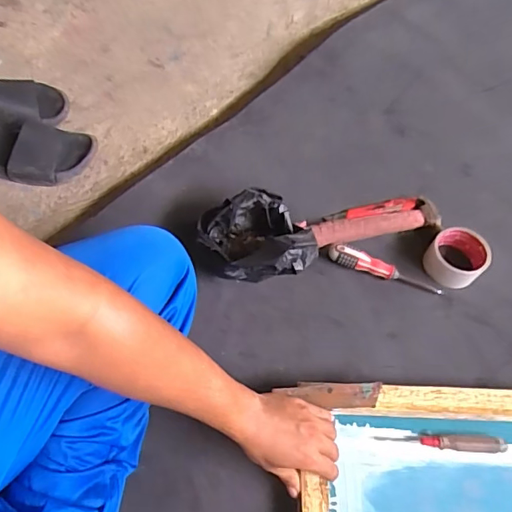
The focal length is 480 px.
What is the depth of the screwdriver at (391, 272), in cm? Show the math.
Edge pixels: (328, 249), (442, 295)
True span parallel to the image plane ≈ 19.6 cm
Span in the image = √((442 − 328)² + (295 − 249)²) = 123 px
Distance from the camera = focal length × true span ÷ span in the image = 480 × 19.6 ÷ 123 = 76.5 cm
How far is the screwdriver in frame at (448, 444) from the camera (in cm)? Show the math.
Edge pixels: (373, 439), (507, 444)
True span parallel to the image plane ≈ 18.3 cm
Span in the image = √((507 − 373)² + (444 − 439)²) = 134 px
Distance from the camera = focal length × true span ÷ span in the image = 480 × 18.3 ÷ 134 = 65.6 cm
